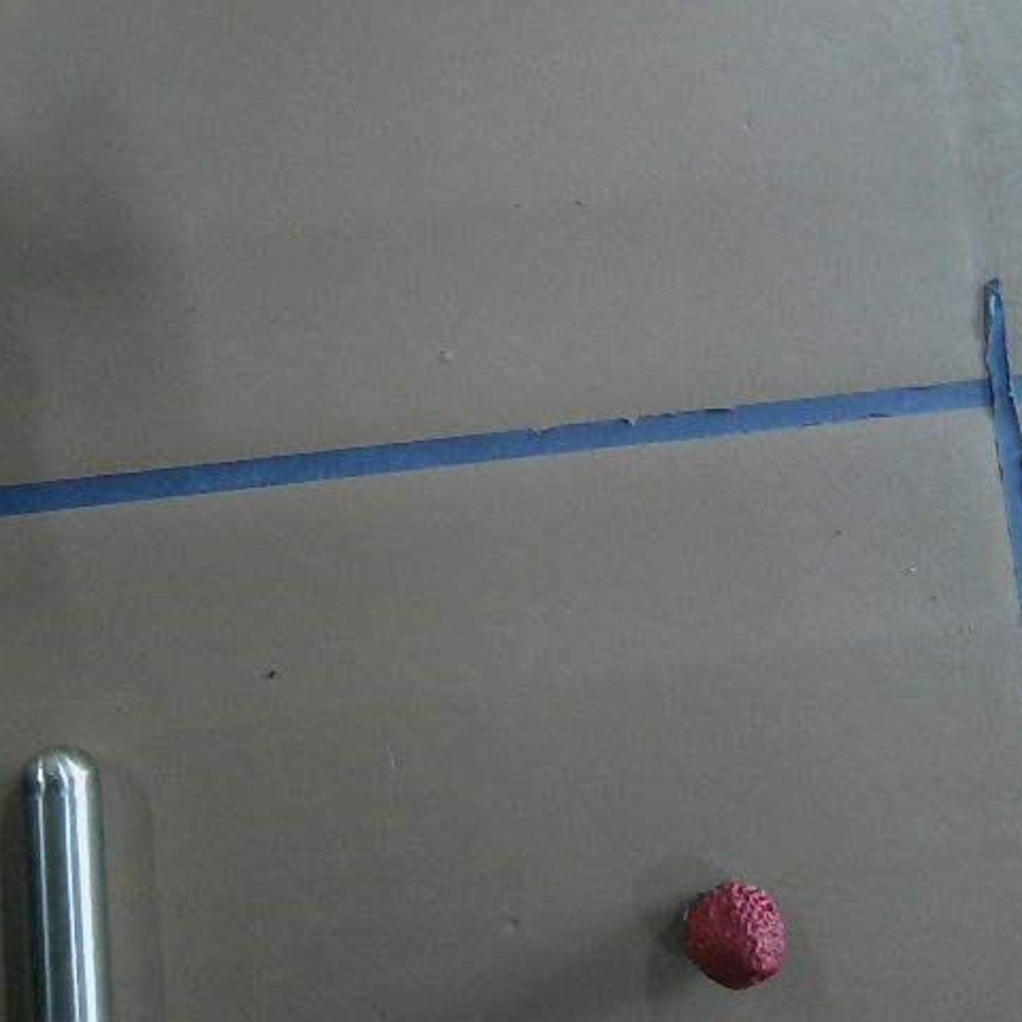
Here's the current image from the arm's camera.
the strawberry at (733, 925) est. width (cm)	3.1
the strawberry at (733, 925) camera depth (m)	0.306
